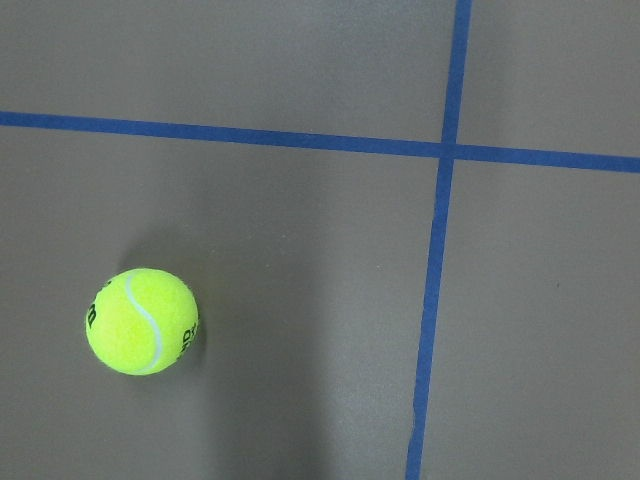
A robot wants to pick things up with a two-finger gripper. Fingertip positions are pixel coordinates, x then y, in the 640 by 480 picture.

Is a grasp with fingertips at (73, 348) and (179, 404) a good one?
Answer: No

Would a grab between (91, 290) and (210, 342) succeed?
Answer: Yes

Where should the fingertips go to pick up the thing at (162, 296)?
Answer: [[115, 259], [183, 374]]

